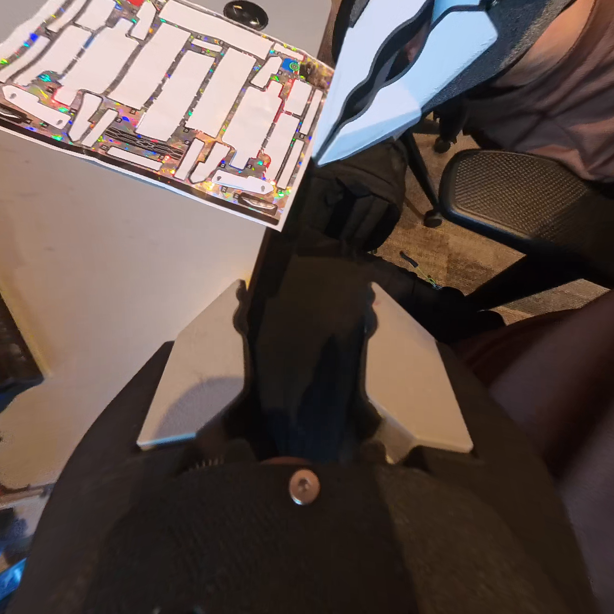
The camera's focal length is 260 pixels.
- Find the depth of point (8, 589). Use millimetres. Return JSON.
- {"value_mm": 96}
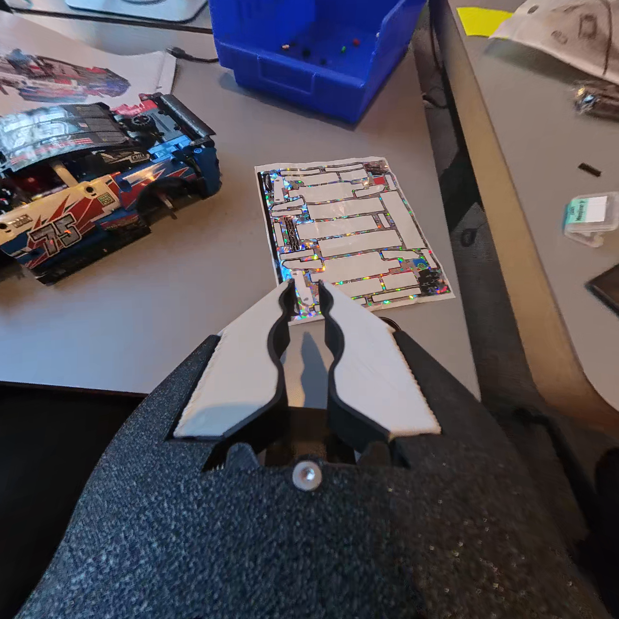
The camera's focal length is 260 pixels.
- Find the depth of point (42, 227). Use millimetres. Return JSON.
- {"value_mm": 207}
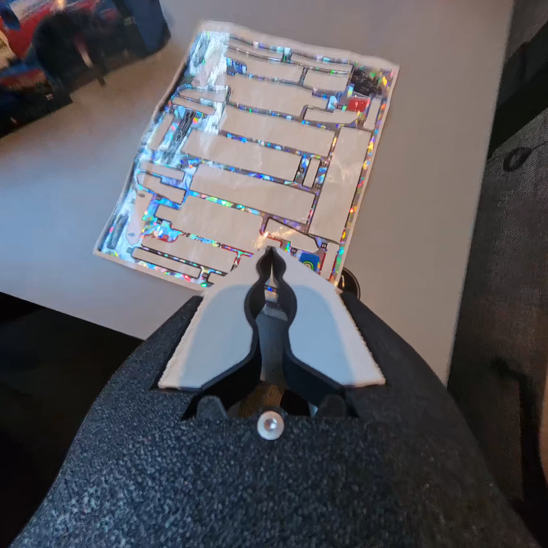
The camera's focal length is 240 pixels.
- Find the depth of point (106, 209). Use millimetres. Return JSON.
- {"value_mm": 167}
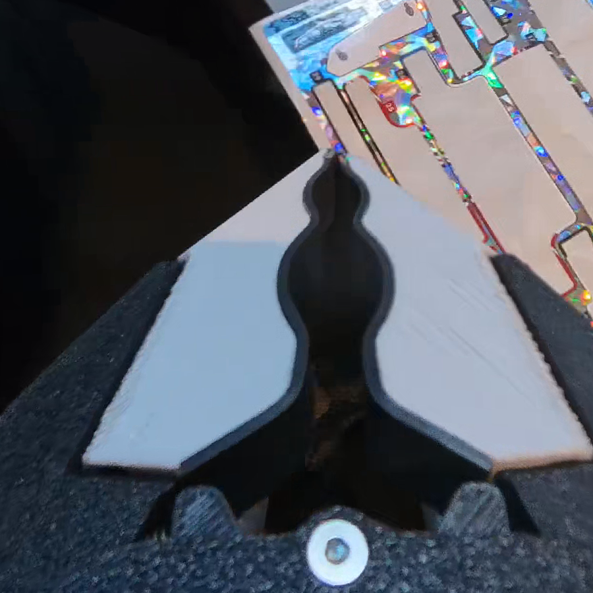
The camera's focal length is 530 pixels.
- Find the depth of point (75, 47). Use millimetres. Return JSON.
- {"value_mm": 245}
